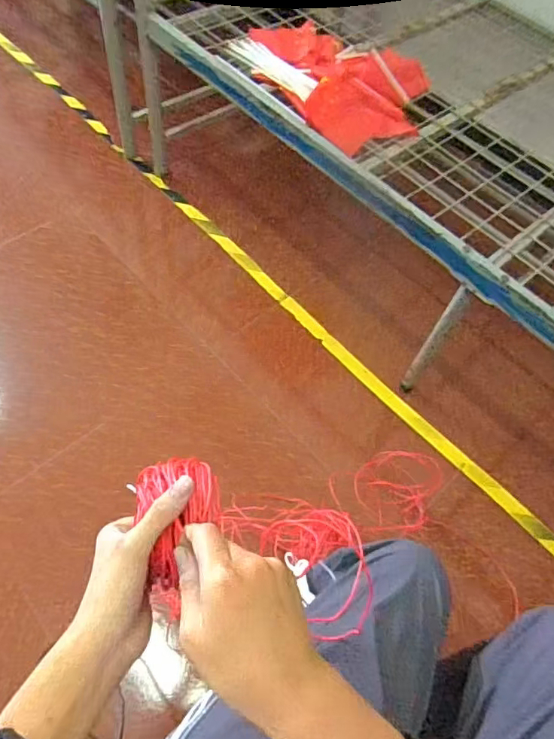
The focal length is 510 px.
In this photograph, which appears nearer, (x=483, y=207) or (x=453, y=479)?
(x=483, y=207)

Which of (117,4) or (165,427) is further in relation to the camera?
(117,4)

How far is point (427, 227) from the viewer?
3.040ft

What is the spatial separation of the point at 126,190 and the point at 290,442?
3.171ft

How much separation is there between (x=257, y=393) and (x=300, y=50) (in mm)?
815

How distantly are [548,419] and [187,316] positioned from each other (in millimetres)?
986

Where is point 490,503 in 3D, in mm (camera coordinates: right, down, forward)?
(473, 298, 1140)

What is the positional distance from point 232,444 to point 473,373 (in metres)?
0.734

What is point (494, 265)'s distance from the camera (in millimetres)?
877

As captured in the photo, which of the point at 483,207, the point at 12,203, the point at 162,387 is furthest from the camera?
the point at 12,203

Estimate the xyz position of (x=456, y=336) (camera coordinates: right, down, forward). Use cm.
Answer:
(50.5, -9.2, 144.6)

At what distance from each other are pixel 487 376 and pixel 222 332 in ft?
2.414

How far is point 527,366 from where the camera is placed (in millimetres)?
1367

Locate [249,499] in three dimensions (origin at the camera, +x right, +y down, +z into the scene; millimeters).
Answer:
(-56, 265, 1051)

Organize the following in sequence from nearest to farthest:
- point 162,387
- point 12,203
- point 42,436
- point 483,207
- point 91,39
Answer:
point 483,207 < point 42,436 < point 162,387 < point 12,203 < point 91,39

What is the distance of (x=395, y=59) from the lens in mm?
1150

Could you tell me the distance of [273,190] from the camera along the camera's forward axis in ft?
5.132

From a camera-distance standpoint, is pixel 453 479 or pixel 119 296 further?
pixel 119 296

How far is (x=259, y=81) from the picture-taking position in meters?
1.106

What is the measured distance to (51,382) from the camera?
1153 millimetres

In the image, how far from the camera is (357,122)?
1053 mm

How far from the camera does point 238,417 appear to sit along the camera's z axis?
3.817 feet

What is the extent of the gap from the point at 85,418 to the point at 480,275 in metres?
0.851
